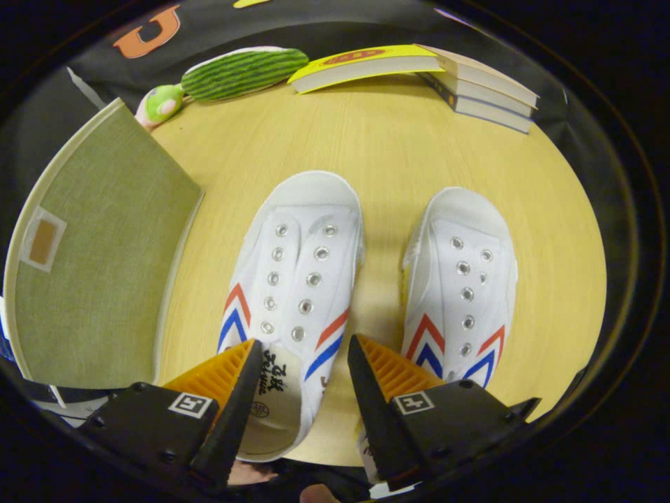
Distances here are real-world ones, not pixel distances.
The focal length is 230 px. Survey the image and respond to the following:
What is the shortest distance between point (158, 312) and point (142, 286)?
0.134 feet

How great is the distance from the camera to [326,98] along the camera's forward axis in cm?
29.8

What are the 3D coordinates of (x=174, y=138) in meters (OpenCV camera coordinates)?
(-0.318, -0.279, 0.332)

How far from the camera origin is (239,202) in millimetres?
229

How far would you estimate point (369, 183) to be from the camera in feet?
0.733

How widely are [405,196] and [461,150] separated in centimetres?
13.1

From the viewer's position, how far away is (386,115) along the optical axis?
268 millimetres

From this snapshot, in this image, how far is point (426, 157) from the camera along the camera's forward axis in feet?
0.765

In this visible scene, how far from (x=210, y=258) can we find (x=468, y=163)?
320 mm

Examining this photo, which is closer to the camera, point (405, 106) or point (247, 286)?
point (247, 286)

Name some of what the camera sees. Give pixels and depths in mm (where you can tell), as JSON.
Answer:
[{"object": "green striped plush toy", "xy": [241, 70]}, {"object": "storage box", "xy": [95, 273]}, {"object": "wooden table", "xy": [395, 147], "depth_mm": 242}]

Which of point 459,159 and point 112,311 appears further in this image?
point 459,159

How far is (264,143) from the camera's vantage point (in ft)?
0.872

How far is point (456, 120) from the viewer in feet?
0.847

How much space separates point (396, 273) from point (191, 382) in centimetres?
16.9

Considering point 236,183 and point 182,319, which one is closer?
point 182,319

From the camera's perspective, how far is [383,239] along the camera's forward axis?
20.0cm

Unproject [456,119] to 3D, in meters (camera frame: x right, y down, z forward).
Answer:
(0.199, -0.232, 0.259)
